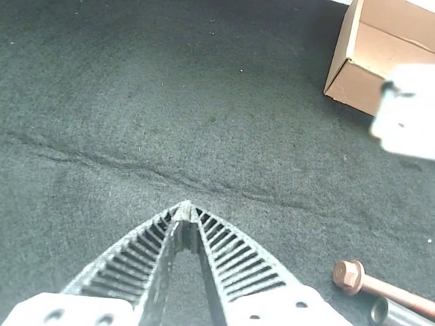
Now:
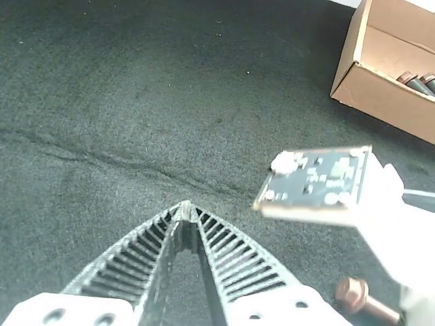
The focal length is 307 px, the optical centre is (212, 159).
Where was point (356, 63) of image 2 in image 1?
[349, 60]
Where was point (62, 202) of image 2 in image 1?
[55, 203]
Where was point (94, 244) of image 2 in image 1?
[88, 245]
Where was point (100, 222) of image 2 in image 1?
[94, 223]
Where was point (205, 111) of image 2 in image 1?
[199, 110]
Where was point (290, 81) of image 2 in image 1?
[284, 78]
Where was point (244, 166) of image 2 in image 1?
[238, 164]
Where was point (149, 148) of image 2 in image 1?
[143, 148]
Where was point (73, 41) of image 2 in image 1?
[65, 41]
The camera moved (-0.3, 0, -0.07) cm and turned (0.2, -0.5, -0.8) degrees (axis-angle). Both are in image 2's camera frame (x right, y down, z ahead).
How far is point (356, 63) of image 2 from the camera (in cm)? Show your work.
Match in image 1: (349, 60)
Lens distortion: small
Corrected for the turn = (349, 60) rotated by (-0.2, 0.5, 0.8) degrees = (353, 63)
Parallax in x = 353 - 356 = -3 px, too small to triangulate
Depth ≈ 28.9 cm
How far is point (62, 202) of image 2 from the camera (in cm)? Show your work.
Match in image 1: (55, 203)
Lens distortion: small
Corrected for the turn = (55, 203) rotated by (-0.2, 0.5, 0.8) degrees = (58, 202)
Parallax in x = 58 - 62 = -4 px, too small to triangulate
Depth ≈ 22.4 cm
